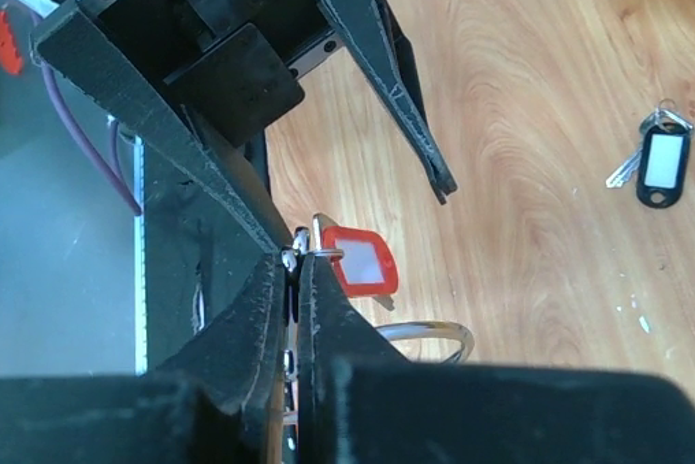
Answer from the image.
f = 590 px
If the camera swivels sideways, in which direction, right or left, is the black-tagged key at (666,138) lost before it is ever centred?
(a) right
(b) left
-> (b)
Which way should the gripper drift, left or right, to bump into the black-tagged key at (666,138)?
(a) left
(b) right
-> (b)
